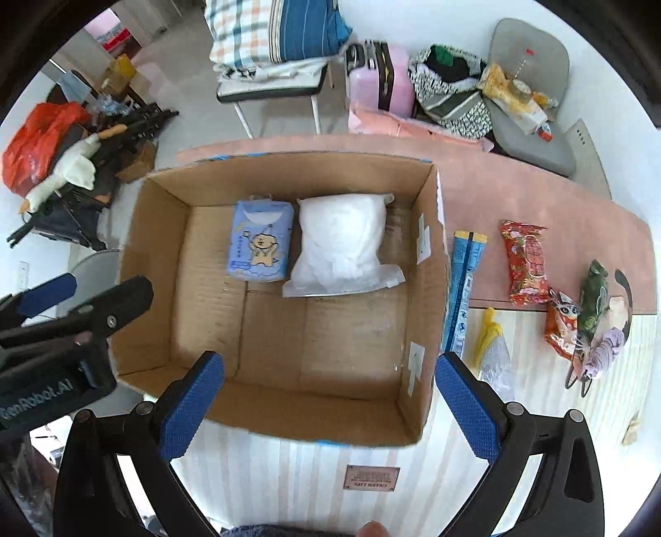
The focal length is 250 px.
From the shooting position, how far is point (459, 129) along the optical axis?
666mm

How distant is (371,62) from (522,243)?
29.07 inches

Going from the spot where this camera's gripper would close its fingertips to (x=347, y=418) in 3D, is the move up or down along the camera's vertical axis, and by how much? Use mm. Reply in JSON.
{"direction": "down", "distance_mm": 95}

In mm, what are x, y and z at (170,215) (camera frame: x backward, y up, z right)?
(-290, 88, -214)

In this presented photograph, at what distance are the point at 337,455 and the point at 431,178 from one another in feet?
1.102

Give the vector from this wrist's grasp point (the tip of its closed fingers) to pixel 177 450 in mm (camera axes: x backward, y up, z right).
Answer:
(68, -22, -53)

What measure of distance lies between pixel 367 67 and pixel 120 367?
940 millimetres

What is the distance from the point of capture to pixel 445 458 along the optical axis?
255mm

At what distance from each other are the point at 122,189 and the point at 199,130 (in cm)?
67.8

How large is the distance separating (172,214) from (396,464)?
452 mm

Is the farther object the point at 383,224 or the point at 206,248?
the point at 206,248

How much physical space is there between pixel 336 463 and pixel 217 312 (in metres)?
0.253

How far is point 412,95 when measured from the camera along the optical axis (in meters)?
0.634

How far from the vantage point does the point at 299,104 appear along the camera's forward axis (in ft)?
3.743

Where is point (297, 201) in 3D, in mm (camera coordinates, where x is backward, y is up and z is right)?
(-294, 94, -36)

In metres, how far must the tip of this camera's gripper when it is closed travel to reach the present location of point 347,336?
0.160

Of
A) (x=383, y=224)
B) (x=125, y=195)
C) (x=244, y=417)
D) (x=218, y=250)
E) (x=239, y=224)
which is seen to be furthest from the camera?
(x=125, y=195)

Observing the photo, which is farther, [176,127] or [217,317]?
[176,127]

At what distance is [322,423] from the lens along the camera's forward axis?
20.4 cm

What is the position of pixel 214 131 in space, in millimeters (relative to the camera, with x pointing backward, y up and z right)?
(-1183, 857, -652)

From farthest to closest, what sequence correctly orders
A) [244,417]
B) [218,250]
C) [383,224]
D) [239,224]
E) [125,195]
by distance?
[125,195]
[218,250]
[239,224]
[383,224]
[244,417]

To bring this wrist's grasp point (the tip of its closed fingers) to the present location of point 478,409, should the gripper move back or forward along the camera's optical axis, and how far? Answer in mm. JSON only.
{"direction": "back", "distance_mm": 60}

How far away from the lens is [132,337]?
236 millimetres

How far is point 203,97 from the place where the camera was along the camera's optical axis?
49.25 inches

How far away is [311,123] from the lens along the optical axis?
1.115 metres

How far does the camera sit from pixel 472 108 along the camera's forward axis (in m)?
0.622
